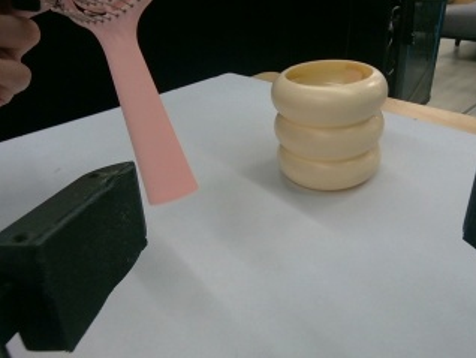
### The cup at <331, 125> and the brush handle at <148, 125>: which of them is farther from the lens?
The cup.

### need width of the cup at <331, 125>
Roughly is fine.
Approx. 10 centimetres.

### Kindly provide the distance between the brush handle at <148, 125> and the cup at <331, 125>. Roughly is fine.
Approx. 14 centimetres.

